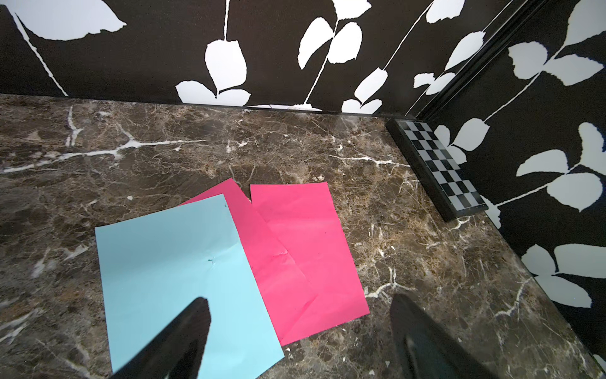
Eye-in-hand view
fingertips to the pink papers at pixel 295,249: 22.9 centimetres.
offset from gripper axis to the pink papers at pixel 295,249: Left by 0.3 centimetres, then down by 13.9 centimetres.
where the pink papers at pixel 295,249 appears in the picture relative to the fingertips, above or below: Above.
